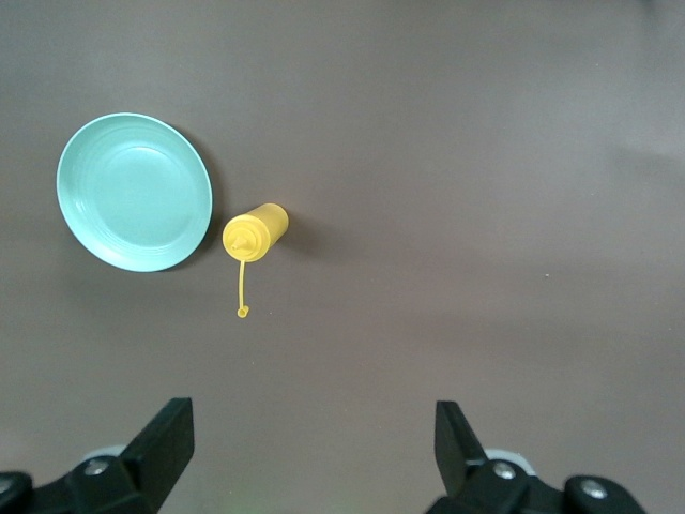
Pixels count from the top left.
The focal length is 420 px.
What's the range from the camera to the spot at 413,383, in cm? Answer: It's roughly 59.8 centimeters from the lens.
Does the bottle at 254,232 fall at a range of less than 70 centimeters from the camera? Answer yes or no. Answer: Yes.
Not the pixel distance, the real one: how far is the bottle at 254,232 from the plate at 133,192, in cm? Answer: Looks like 24.6 centimeters.
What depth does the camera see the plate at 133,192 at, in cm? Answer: Estimated at 53.9 centimeters.
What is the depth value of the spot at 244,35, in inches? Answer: 19.6 inches, roughly.
